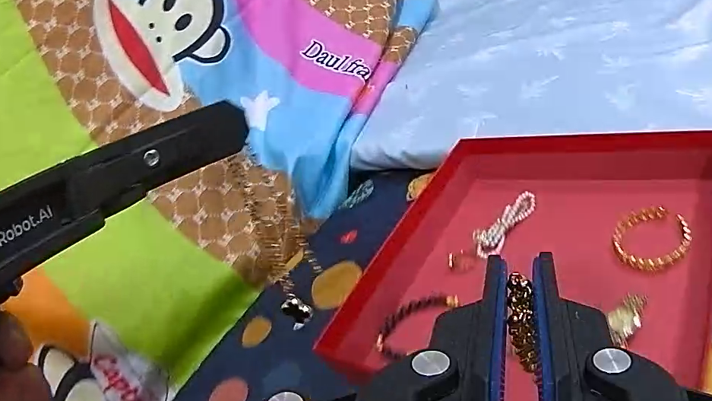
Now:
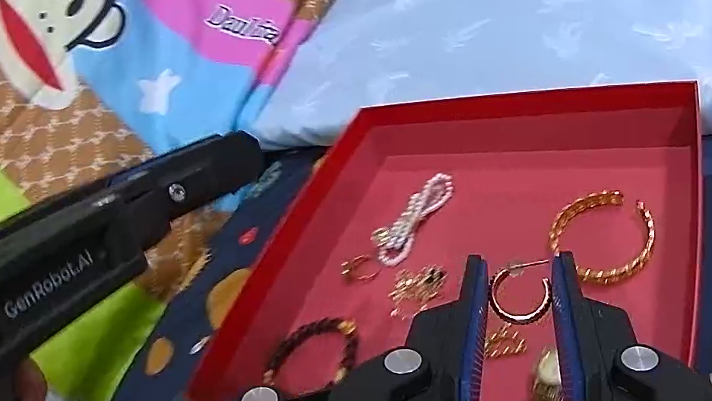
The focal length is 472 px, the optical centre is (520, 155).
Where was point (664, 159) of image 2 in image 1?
[696, 187]
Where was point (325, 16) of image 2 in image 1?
[406, 60]
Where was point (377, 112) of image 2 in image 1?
[472, 143]
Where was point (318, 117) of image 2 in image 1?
[415, 144]
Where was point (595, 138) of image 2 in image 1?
[646, 171]
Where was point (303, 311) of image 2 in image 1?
[411, 292]
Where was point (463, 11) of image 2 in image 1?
[536, 67]
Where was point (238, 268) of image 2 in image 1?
[340, 261]
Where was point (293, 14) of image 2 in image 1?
[380, 55]
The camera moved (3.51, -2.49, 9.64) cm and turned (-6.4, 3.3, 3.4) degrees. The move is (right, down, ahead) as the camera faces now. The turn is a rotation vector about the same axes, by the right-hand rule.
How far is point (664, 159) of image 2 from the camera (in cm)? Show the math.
Match in image 1: (696, 187)
Lens distortion: too large to triangulate
Estimated depth ~ 27.8 cm
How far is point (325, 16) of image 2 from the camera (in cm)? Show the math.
Match in image 1: (406, 60)
Lens distortion: too large to triangulate
Estimated depth ~ 56.8 cm
